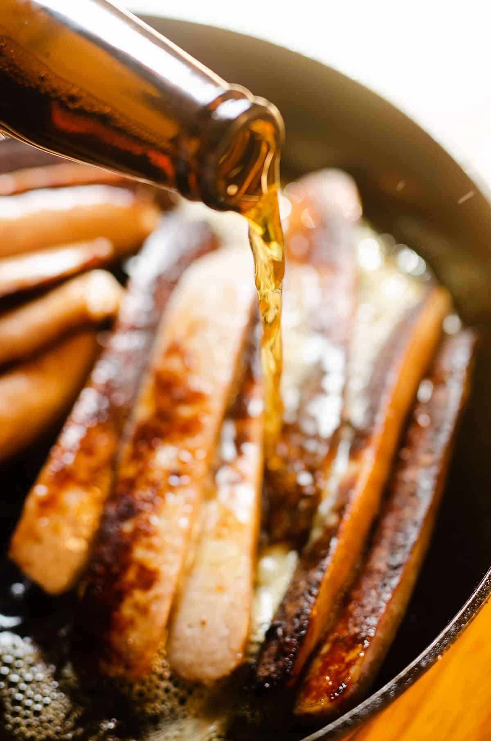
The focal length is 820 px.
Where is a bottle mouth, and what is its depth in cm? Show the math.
Location: (241, 151)
Edge pixels: (228, 209), (251, 95)
Size in the image = √((251 - 228)² + (209 - 95)²) = 116 px
Actual size ≈ 2.5 cm
Depth = focal length · actual size / size in the image = 820 · 2.5 / 116 = 17.7 cm
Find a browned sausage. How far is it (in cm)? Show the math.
Location: (164, 465)
Edge pixels: (104, 673), (226, 252)
Size in the image = √((226 - 104)² + (673 - 252)²) = 438 px
Actual size ≈ 12.7 cm
Depth = focal length · actual size / size in the image = 820 · 12.7 / 438 = 23.8 cm
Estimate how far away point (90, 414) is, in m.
0.251
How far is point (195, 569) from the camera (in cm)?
23.5
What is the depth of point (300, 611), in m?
0.224
